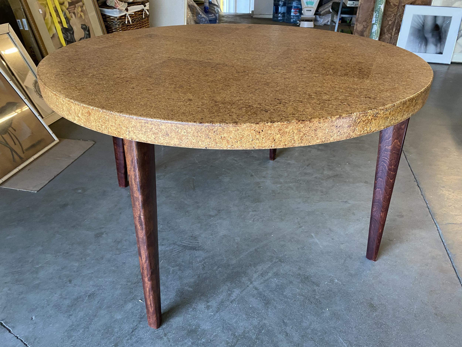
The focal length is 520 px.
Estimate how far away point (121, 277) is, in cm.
213.6
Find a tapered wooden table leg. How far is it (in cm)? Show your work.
Location: (146, 223)
Edges: (137, 142), (155, 328)
Apparent size = √((155 - 137)² + (328 - 142)²) = 187 px
True size ≈ 62.0 cm
Depth = focal length × true size / apparent size = 520 × 62.0 / 187 = 172.4 cm
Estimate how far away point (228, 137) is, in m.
1.471
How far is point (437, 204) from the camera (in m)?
2.560
